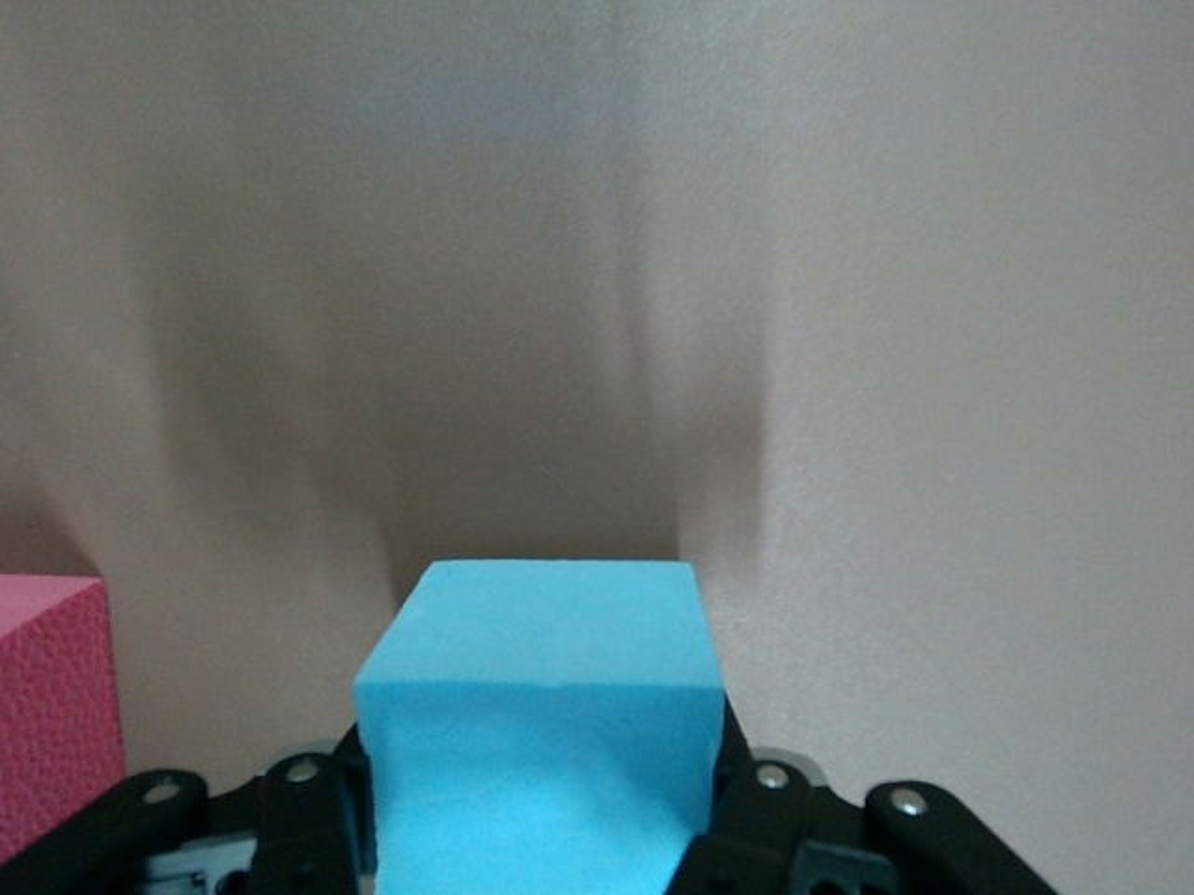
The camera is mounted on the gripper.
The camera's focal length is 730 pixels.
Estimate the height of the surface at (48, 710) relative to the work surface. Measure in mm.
Approximately 21 millimeters.

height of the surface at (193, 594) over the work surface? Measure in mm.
Approximately 0 millimeters.

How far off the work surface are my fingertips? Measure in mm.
Approximately 23 millimeters.

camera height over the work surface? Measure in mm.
Approximately 172 millimeters.

